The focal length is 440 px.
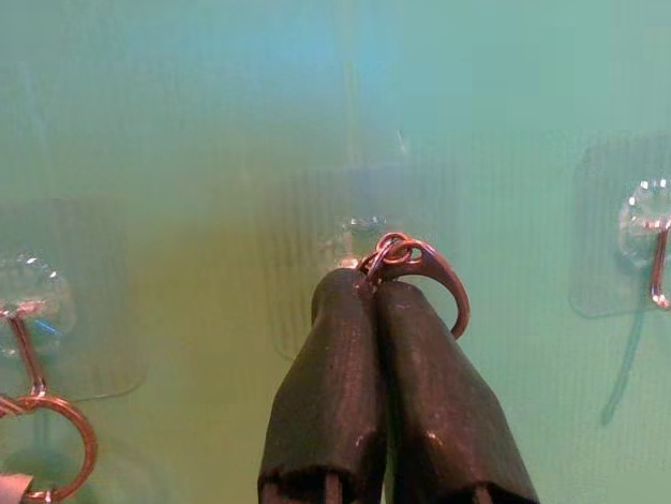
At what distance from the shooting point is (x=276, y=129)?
0.107 metres

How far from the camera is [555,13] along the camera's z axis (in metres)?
0.110

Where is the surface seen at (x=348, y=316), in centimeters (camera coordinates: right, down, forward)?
(0.3, 1.3, 8.4)

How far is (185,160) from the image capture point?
0.106 meters

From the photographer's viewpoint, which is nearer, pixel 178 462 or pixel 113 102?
pixel 113 102

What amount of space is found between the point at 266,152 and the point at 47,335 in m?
0.074

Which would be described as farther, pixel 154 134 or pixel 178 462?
pixel 178 462

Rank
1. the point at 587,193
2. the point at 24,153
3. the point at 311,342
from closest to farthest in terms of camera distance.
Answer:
the point at 311,342 < the point at 24,153 < the point at 587,193

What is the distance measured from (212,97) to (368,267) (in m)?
0.058

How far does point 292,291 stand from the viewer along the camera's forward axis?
0.118 m

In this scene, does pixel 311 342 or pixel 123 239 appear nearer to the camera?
pixel 311 342

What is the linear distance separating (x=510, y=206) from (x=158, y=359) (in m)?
0.106

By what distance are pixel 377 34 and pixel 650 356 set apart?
0.132 metres

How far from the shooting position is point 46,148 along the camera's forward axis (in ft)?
0.331

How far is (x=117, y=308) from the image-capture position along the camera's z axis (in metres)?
0.112

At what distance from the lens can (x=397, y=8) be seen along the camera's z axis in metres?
0.105

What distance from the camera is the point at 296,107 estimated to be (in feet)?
0.350

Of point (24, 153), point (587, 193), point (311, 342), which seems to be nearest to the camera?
point (311, 342)

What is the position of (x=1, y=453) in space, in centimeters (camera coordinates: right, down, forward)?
(-8.8, 5.3, 11.3)

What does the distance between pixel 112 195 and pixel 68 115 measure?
20 millimetres

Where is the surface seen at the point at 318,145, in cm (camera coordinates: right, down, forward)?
(-0.4, -2.7, 11.0)

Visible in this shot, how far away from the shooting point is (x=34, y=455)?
0.116 m

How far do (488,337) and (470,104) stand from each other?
6.7cm
